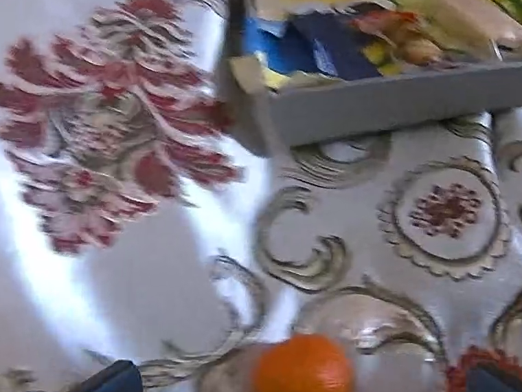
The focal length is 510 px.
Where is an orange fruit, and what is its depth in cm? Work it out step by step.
Position in the image: (302, 380)
Opposite edges: (252, 384), (353, 376)
Size in the image = sqrt((353 - 252)^2 + (384 - 376)^2) = 101 px
Actual size: about 4.0 cm
Distance = focal length * actual size / size in the image = 510 * 4.0 / 101 = 20.2 cm
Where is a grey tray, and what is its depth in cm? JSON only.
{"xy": [299, 116], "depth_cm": 27.4}
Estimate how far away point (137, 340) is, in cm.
20.2
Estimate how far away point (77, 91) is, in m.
0.27
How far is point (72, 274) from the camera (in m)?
0.21
